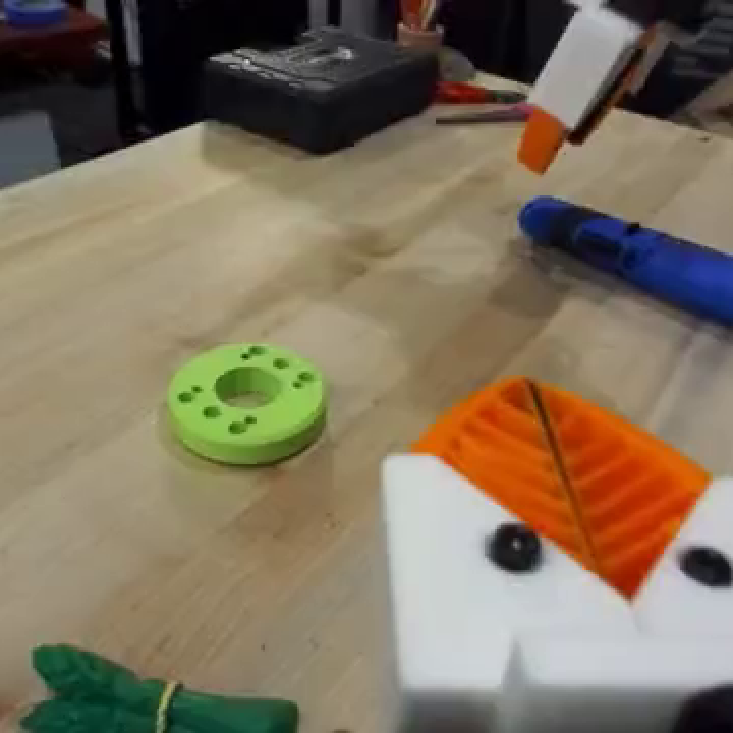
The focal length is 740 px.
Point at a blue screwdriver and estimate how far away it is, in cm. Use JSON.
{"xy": [701, 277], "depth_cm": 52.5}
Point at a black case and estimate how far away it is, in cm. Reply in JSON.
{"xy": [316, 92], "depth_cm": 71.4}
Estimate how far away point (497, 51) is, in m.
1.640
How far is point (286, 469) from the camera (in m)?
0.398
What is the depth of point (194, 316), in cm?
50.7
